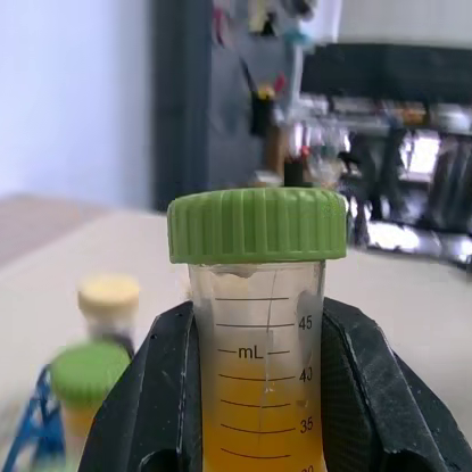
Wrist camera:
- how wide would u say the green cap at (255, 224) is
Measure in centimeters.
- I'd estimate 1.2 centimeters.
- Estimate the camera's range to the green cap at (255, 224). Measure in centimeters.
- I'd estimate 7.4 centimeters.
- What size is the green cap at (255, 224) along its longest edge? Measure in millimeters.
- Roughly 32 millimeters.
